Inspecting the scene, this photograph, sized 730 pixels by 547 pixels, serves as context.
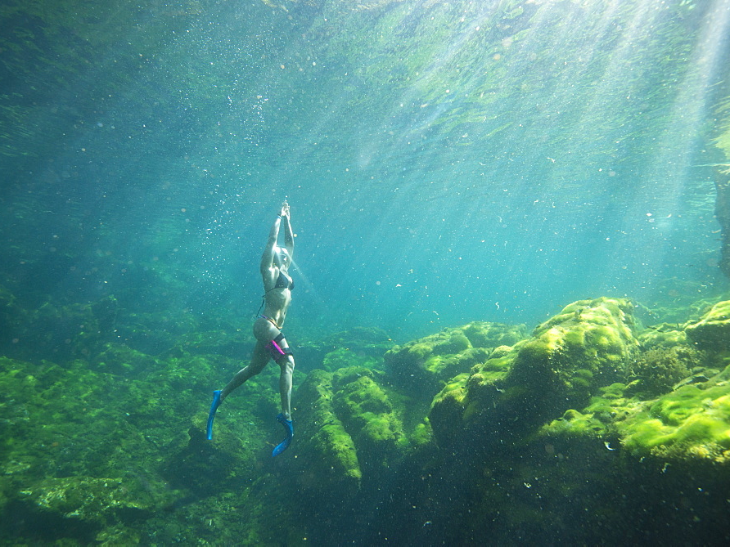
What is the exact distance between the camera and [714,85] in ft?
44.0

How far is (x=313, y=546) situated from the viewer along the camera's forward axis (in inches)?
229

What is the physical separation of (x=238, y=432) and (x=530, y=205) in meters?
38.7

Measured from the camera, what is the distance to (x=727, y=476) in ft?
7.43

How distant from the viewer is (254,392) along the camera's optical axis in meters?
12.3

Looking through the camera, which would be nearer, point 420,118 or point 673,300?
point 420,118

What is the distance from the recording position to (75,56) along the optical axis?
11.8 metres

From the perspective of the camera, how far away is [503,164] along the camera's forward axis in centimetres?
2370

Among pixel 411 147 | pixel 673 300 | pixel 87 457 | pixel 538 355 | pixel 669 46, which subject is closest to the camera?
pixel 538 355

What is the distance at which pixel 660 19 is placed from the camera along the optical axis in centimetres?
1024

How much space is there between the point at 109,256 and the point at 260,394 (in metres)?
32.8

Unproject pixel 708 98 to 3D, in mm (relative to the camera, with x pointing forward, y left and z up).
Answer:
(14351, -15669, 8013)

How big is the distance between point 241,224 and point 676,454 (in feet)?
177

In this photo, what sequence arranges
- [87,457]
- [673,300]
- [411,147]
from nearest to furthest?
[87,457] → [411,147] → [673,300]

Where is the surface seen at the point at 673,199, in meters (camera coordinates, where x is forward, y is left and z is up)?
(32.43, -31.93, 7.72)

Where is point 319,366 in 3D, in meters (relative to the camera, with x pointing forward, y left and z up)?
(16.00, 2.42, -4.89)

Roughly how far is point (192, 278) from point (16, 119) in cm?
2342

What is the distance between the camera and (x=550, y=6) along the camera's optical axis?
9.93 metres

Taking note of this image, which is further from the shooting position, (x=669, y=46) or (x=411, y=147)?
(x=411, y=147)

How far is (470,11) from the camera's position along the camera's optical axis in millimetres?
10146

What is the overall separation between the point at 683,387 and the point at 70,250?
130 ft

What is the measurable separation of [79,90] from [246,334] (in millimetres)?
14326

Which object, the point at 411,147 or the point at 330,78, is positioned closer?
the point at 330,78
